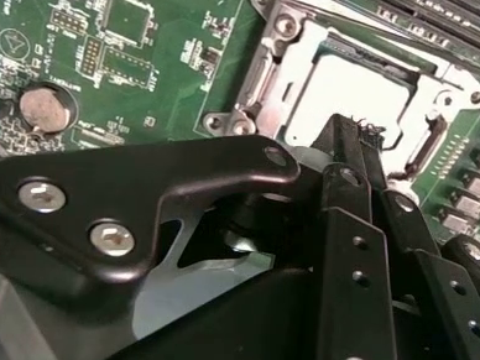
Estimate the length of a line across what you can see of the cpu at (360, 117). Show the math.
Actual size ≈ 4.2 cm
Edges: (302, 95), (399, 132)
Size in the image = √((399 - 302)² + (132 - 95)²) = 104 px
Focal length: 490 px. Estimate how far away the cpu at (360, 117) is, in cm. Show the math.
Depth = focal length · actual size / size in the image = 490 · 4.2 / 104 = 19.8 cm
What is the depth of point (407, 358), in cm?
8.0
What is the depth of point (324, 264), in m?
0.083
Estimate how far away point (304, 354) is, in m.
0.069
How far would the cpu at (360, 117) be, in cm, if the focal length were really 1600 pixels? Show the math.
Depth = focal length · actual size / size in the image = 1600 · 4.2 / 104 = 64.6 cm
